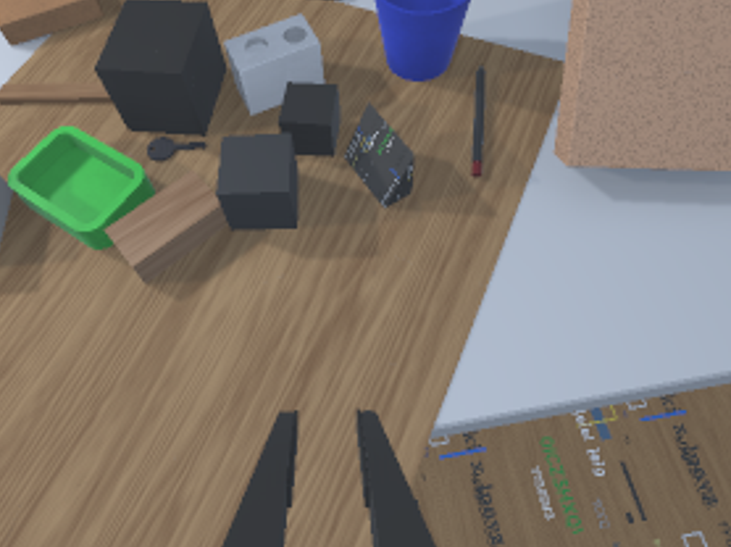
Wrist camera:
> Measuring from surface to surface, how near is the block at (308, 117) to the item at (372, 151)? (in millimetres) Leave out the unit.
7
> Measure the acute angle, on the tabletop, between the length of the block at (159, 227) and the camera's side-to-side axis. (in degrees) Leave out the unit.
42
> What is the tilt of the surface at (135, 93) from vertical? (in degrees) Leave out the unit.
0
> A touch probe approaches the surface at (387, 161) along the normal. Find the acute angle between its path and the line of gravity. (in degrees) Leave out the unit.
63
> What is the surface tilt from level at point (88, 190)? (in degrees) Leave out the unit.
0
